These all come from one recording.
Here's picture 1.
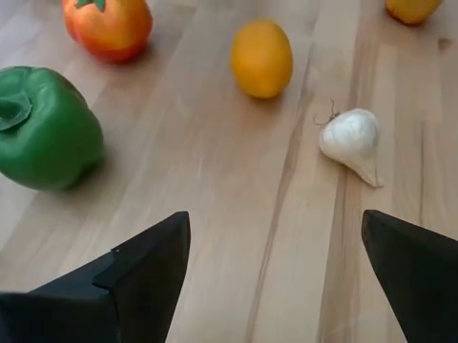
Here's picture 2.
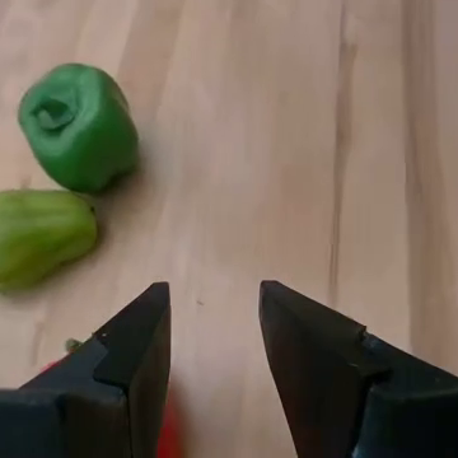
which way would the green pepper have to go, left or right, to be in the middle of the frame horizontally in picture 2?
right
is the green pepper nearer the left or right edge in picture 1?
left
